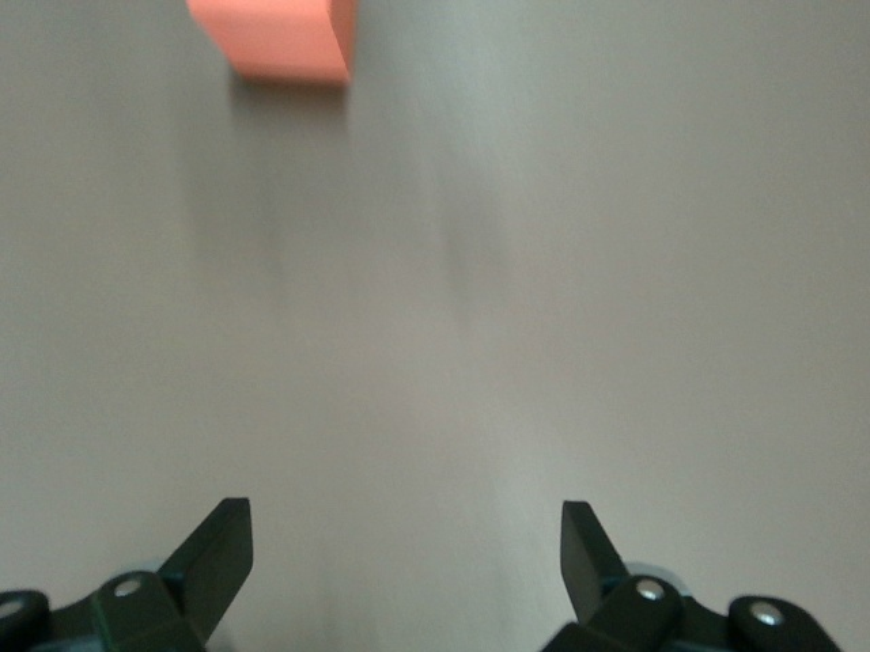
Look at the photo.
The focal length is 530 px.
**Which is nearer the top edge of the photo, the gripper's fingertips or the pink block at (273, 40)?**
The pink block at (273, 40) is nearer the top of the photo than the gripper's fingertips.

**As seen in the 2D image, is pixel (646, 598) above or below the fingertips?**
Pixel (646, 598) appears below the fingertips in the 2D image.

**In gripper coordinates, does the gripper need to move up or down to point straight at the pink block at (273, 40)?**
Move the gripper up.

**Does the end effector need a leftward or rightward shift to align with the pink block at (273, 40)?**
Looks like left.

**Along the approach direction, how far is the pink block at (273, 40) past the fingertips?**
Something like 108 mm.

